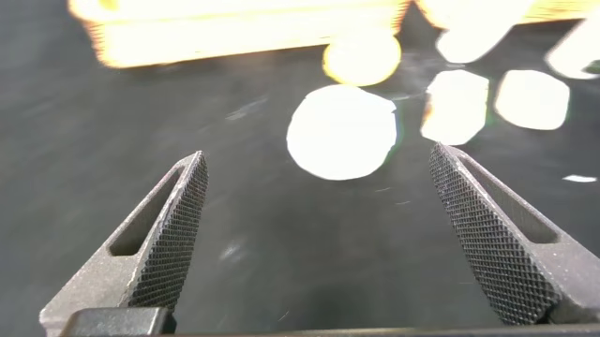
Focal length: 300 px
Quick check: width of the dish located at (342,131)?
Looks like 119 millimetres.
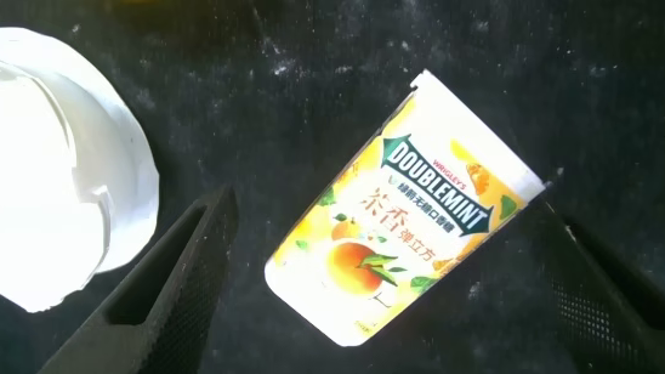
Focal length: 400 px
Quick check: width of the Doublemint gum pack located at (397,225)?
Looks like 41 millimetres.
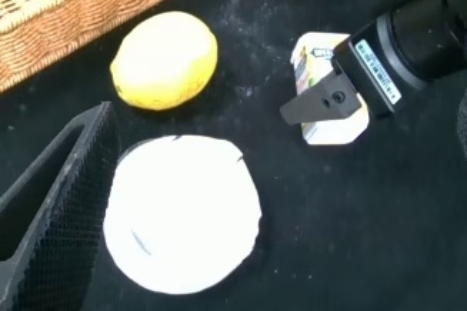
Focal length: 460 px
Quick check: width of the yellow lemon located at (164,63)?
Looks like 80 millimetres.
